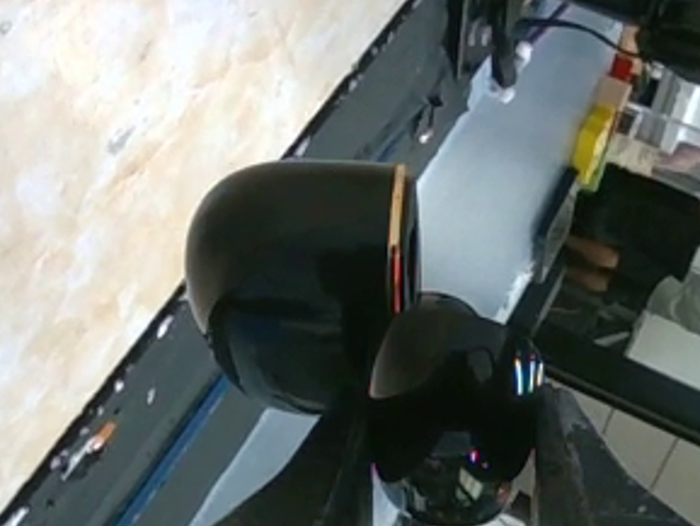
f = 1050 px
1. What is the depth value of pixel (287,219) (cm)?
13.2 cm or so.
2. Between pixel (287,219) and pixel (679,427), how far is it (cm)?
Roughly 447.2 cm.
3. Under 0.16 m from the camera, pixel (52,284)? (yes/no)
No
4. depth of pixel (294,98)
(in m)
I'd say 0.361 m.
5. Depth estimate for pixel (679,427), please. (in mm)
Approximately 4317 mm.
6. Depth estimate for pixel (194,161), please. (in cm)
That's 31.6 cm.
